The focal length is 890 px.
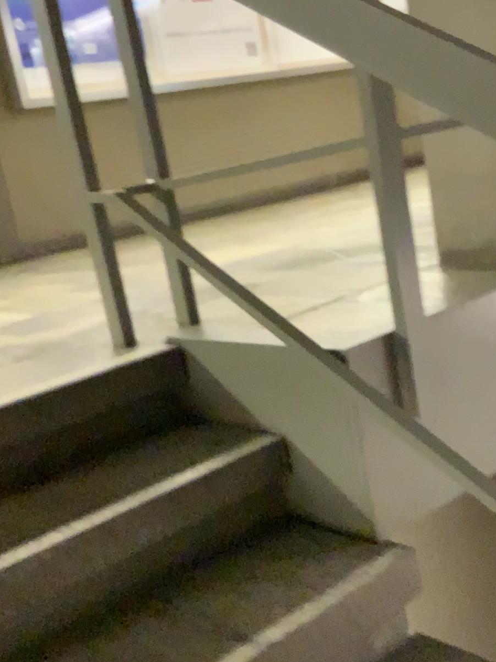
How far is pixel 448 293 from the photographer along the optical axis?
6.73 feet

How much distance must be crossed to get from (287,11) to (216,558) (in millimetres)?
915

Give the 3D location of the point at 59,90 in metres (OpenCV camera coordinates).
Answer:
(-0.38, -0.48, 1.84)

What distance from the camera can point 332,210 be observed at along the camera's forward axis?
3.72 m

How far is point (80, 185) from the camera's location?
1.85 m

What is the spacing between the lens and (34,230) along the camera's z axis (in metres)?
4.85

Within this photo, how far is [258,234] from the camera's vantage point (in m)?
3.38

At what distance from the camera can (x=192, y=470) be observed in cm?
153

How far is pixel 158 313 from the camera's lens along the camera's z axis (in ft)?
8.23

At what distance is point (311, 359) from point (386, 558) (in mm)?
363

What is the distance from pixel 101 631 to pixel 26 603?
5.5 inches

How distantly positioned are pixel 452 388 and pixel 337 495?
0.94 feet

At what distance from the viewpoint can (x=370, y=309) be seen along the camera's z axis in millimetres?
1800

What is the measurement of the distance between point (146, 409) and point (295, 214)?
209 cm

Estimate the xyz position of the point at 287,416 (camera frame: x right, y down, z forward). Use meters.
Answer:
(0.07, 0.16, 1.61)

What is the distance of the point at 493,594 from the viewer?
87.9 inches

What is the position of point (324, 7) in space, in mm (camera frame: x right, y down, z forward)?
(105, -439, 1228)
